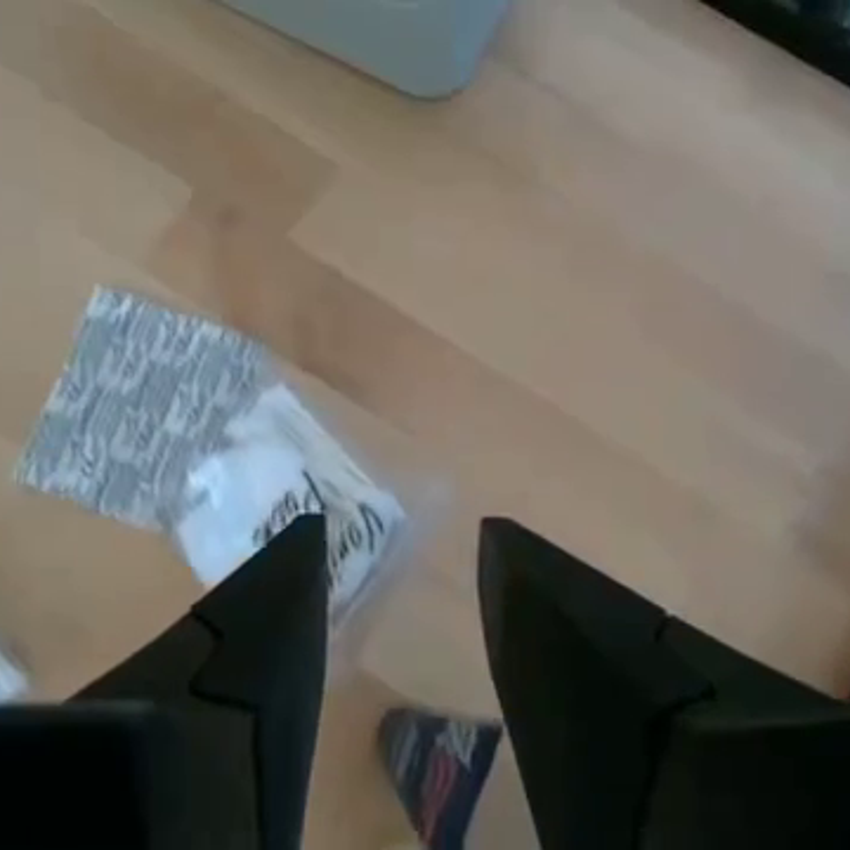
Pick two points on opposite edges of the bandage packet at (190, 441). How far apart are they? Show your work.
Physical size: about 16.7 cm
Opposite edges: (63, 370), (408, 562)
Size in pixels = sqrt((408 - 63)^2 + (562 - 370)^2) = 395 px
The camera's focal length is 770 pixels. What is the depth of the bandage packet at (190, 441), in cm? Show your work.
Distance from the camera = focal length * physical size / size in pixels = 770 * 16.7 / 395 = 32.6 cm
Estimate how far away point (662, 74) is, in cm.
39.0
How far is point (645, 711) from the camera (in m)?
0.061
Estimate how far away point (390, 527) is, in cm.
32.0
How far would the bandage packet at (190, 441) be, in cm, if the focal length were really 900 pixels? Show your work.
Distance from the camera = focal length * physical size / size in pixels = 900 * 16.7 / 395 = 38.1 cm
